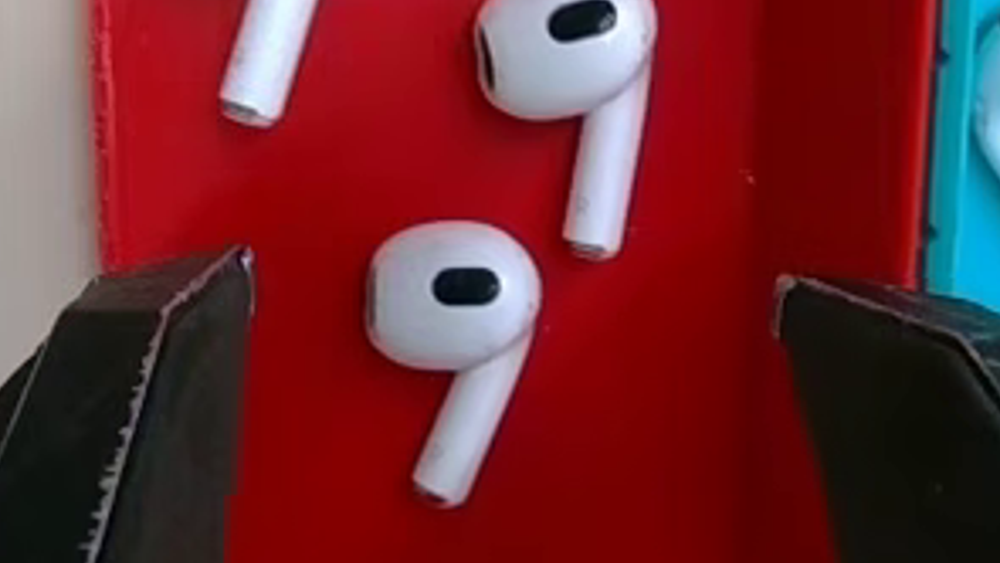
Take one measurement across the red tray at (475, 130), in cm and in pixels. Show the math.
Physical size ≈ 7.8 cm
Edge pixels: (96, 130), (927, 130)
Size in the image = 927 − 96 = 831 px
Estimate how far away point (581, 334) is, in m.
0.146
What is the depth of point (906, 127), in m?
0.121
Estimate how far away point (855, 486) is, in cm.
9.6
